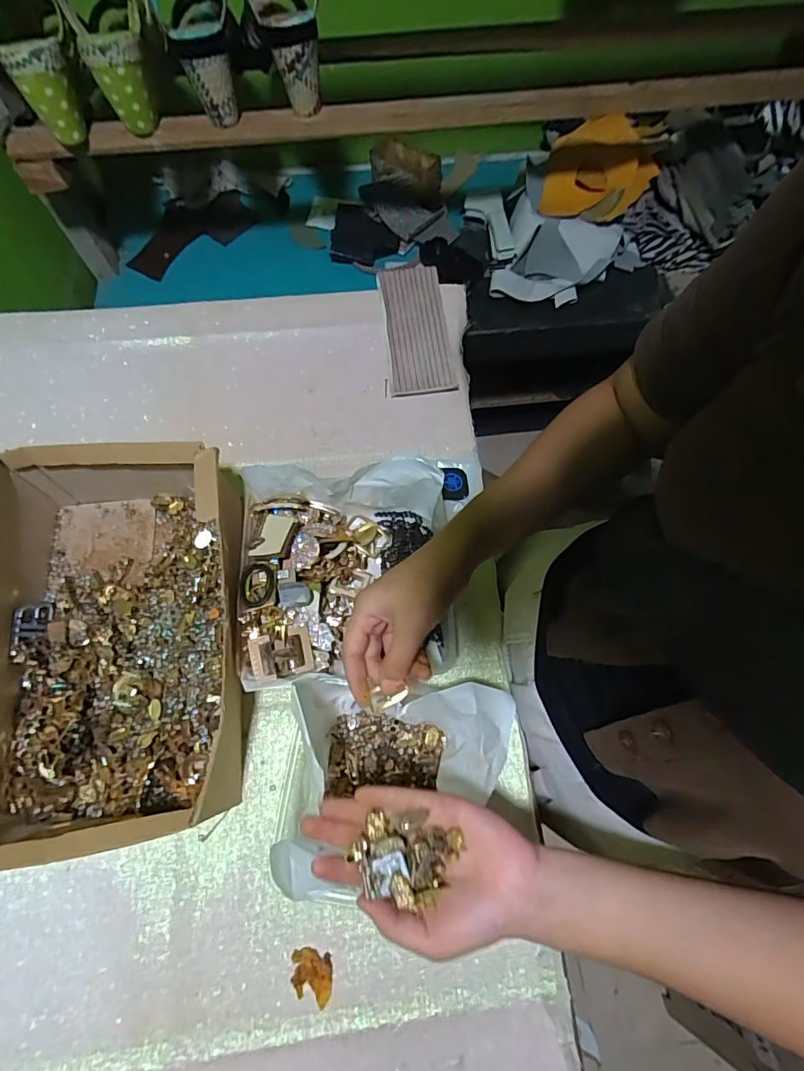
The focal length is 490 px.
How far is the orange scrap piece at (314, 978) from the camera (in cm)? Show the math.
Edges: (318, 950), (318, 1008)
Physical size: about 4.8 cm
Size in pixels = 1008 - 950 = 58 px
Depth = focal length * physical size / size in pixels = 490 * 4.8 / 58 = 40.6 cm
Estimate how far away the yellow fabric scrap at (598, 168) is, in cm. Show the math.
Edges: (545, 168), (659, 168)
Physical size: about 18.0 cm
Size in pixels = 659 - 545 = 114 px
Depth = focal length * physical size / size in pixels = 490 * 18.0 / 114 = 77.4 cm
